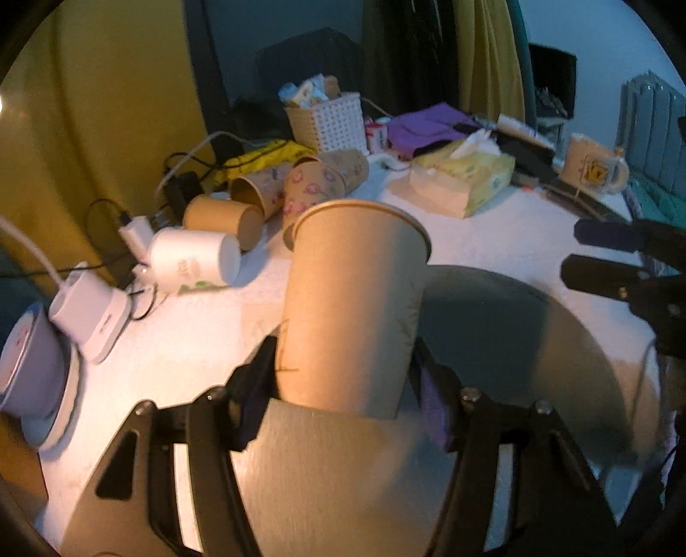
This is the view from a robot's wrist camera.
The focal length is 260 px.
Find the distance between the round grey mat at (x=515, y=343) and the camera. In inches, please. 6.1 inches
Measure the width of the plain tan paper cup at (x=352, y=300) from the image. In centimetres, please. 5.5 centimetres
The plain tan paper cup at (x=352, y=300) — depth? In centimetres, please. 9.2 centimetres
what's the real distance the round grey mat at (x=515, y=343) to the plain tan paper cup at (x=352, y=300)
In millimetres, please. 144 millimetres
